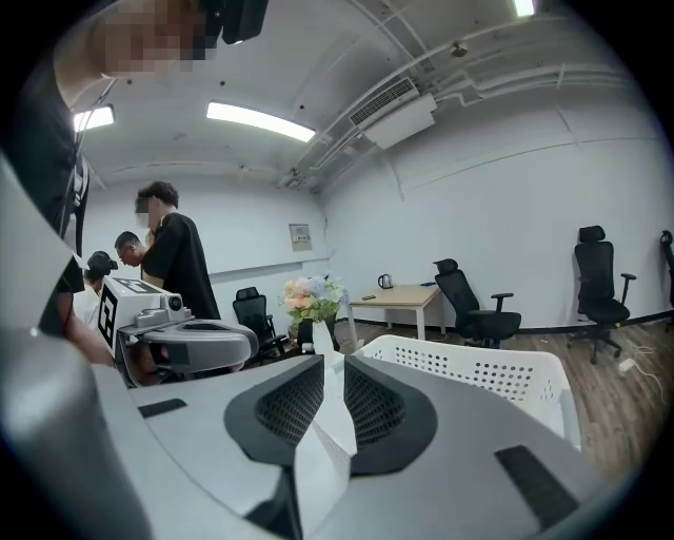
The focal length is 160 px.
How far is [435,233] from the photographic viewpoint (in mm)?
1958

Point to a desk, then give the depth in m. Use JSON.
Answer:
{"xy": [405, 301], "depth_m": 1.452}

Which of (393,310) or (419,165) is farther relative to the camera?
(393,310)

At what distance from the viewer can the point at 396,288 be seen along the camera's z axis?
2.224 meters

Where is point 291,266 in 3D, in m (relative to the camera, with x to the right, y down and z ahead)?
(-0.807, -0.200, 2.927)

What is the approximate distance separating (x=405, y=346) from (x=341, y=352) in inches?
82.49

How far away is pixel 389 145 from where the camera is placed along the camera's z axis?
74.25 inches

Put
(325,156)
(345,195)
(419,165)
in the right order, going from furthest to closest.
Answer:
(345,195), (325,156), (419,165)

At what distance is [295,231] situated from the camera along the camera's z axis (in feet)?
9.821

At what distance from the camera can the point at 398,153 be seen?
204.6 centimetres

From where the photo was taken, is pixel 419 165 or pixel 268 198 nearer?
pixel 419 165

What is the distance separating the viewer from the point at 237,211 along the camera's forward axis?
2.279 m

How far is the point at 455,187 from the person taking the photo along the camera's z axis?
1.630 meters

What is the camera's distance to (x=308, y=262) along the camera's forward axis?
3.170m

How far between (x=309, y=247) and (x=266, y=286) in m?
1.153

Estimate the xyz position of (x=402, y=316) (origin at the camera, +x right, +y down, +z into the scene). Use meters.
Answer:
(1.144, 0.667, 2.506)

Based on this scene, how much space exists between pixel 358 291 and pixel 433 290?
1615 millimetres

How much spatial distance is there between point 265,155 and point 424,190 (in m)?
2.573

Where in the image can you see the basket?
[475,375]
